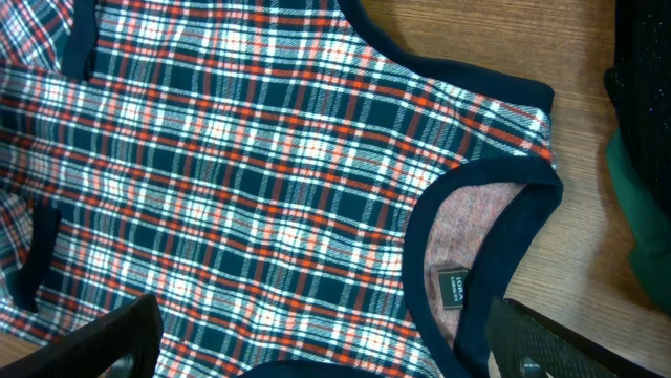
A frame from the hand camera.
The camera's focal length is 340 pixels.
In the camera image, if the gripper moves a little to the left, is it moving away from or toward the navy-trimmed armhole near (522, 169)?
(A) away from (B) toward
A
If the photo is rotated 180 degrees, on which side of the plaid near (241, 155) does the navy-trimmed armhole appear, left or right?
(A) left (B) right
A
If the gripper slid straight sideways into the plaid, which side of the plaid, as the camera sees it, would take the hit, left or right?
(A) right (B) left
A
